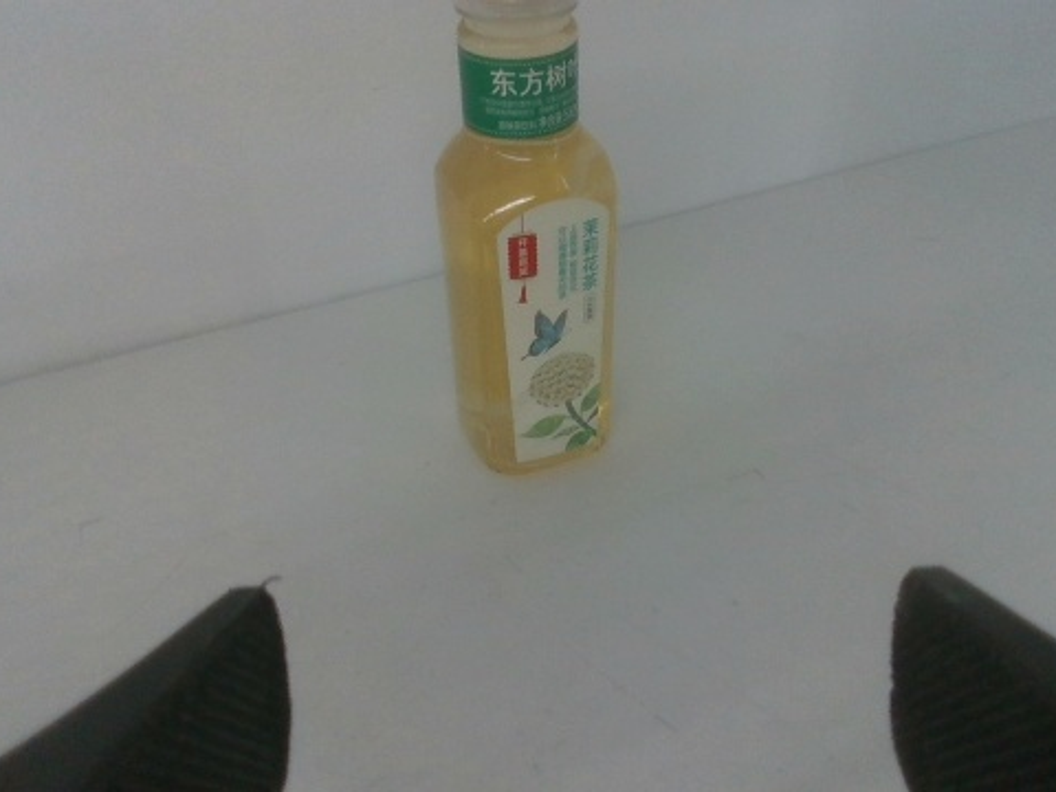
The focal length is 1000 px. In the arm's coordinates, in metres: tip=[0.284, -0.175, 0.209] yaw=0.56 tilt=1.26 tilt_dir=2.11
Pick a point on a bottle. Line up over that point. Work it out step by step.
Bottle: pixel (524, 177)
Where the gripper would land: below the picture
Gap right in the picture ≈ -0.010 m
Gap up in the picture ≈ 0.245 m
Picture right, in the arm's axes = (cos(yaw), sin(yaw)) = (cos(0.56), sin(0.56)) = (0.847, 0.531)
Picture up, in the arm's axes = (-sin(yaw), cos(yaw)) = (-0.531, 0.847)
Move = gap right × picture right + gap up × picture up = -0.010 × (0.847, 0.531) + 0.245 × (-0.531, 0.847) = (-0.139, 0.202) m
Target = tip + move = (0.284, -0.175) + (-0.139, 0.202) = (0.145, 0.027) m
Distance to move = √((-0.139)² + 0.202²) = 0.245 m
Lined up already (within 0.02 m)? 0.245 ≥ 0.02, so no
